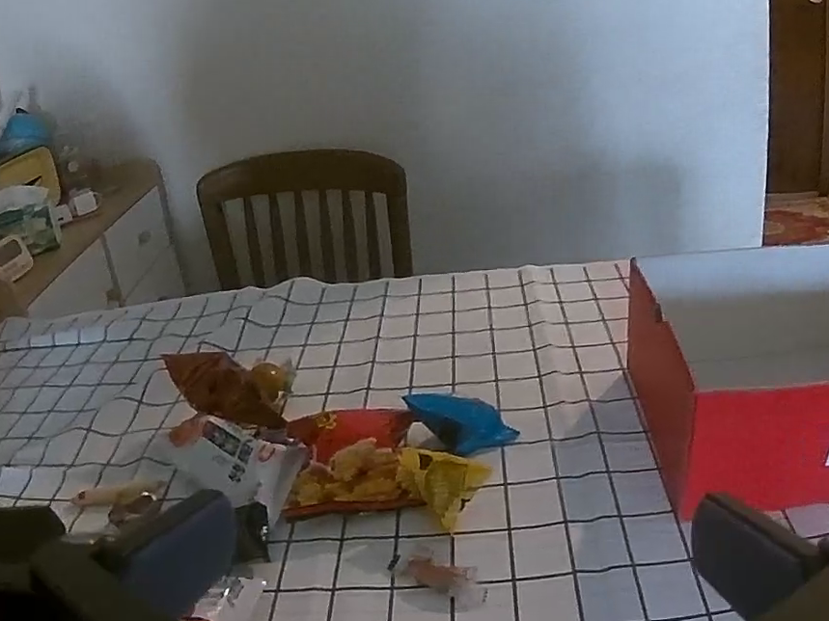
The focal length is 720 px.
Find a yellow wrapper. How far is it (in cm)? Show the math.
Pixel: (446, 480)
Opposite edges: (400, 454), (468, 499)
Apparent size = sqrt((468 - 400)^2 + (499 - 454)^2) = 82 px
True size: about 5.5 cm
Distance from the camera = focal length * true size / apparent size = 720 * 5.5 / 82 = 48.3 cm
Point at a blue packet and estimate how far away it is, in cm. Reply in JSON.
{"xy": [468, 428], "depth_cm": 51.7}
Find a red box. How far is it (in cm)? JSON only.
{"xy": [725, 328], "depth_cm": 62.1}
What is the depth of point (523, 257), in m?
1.534
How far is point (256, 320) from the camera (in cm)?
78.8
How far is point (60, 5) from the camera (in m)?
1.206
